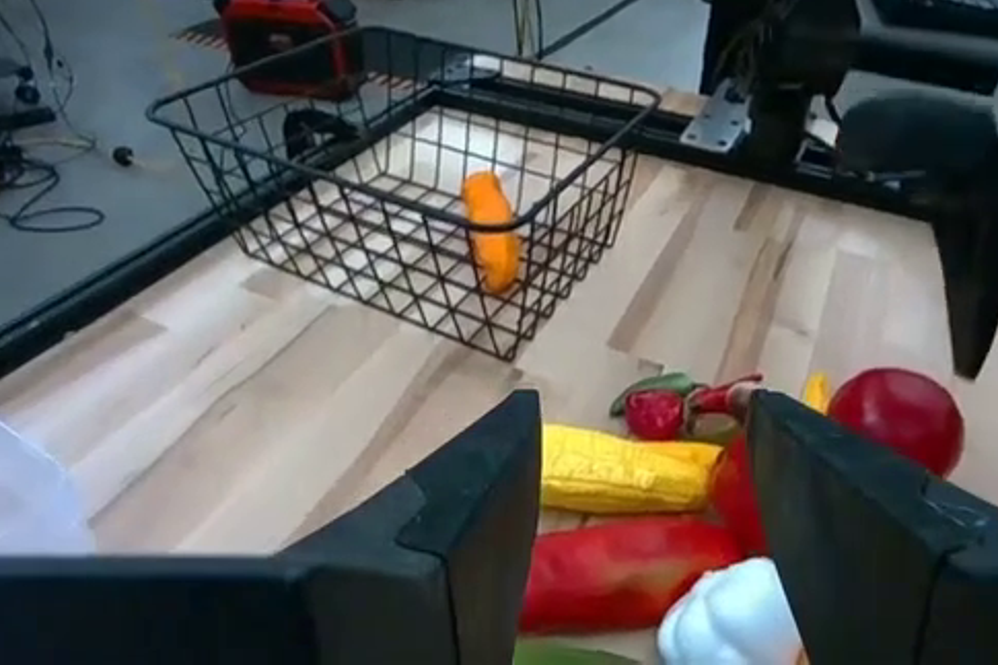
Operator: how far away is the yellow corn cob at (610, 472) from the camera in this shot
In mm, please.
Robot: 333mm.
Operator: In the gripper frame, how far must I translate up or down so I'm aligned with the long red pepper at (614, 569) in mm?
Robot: Down: 156mm.
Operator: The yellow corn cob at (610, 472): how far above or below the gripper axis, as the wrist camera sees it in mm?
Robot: Down: 139mm.
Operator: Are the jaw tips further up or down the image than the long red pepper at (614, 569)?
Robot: Up.
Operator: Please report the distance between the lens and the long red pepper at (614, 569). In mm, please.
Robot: 293mm.
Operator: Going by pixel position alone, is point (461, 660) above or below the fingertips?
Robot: Below.
